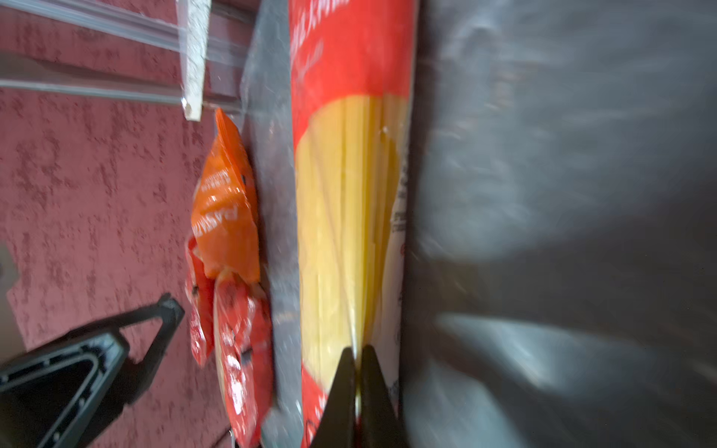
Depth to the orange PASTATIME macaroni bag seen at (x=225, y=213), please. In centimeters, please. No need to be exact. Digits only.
29
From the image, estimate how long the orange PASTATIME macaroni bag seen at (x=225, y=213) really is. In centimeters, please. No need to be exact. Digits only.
17
